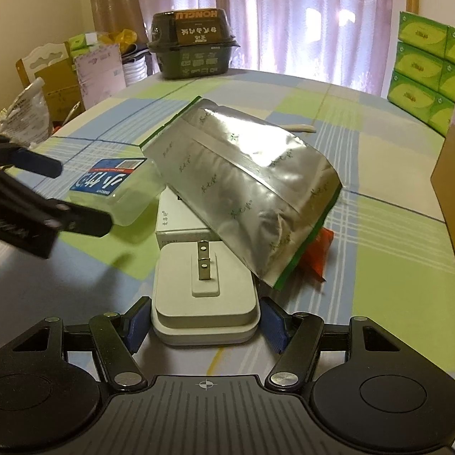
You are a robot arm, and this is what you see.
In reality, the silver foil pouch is 8.2 cm wide.
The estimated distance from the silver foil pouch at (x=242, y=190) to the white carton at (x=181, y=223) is 5.6 cm.
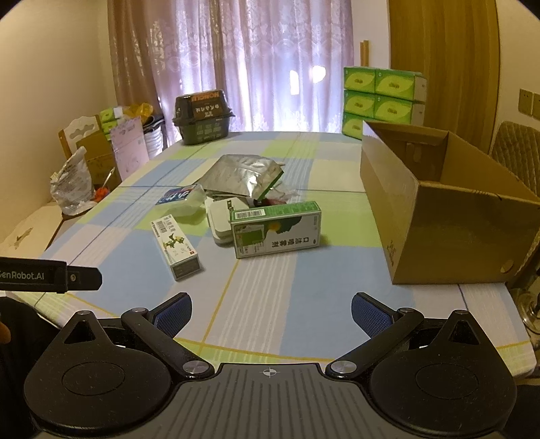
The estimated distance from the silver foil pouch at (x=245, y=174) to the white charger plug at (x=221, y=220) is 8.2 cm.
